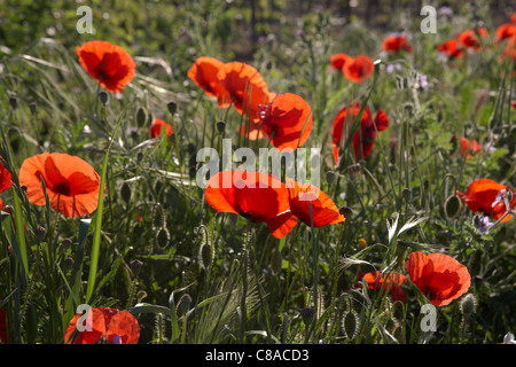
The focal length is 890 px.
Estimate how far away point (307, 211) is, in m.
0.691
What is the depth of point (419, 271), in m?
0.722
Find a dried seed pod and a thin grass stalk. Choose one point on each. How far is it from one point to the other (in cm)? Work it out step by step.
Dried seed pod: pixel (350, 325), depth ≈ 69.3 cm
Thin grass stalk: pixel (98, 223), depth ≈ 63.6 cm
Offset across the image ≈ 20.4 cm
Depth offset = 69.3 - 63.6 = 5.7 cm
Total distance = √(offset across the image² + depth offset²) = √(20.4² + 5.7²) = 21.2 cm
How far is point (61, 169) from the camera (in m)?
0.754
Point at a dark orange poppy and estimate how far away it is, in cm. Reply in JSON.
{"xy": [251, 197], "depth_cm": 68.8}
